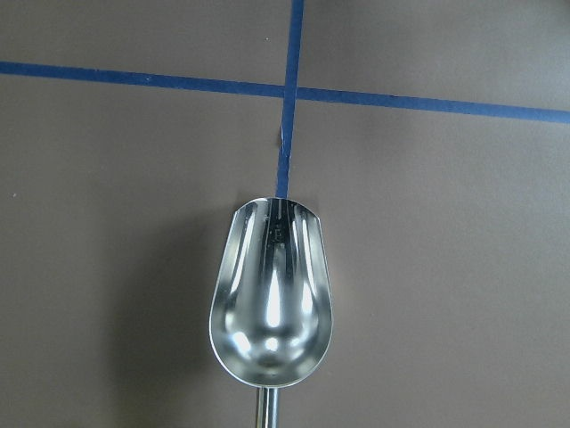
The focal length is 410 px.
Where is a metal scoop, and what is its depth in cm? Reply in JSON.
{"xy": [272, 309], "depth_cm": 33.6}
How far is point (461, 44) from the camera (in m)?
0.347
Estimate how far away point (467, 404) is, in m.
0.375
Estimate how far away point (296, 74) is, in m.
0.345
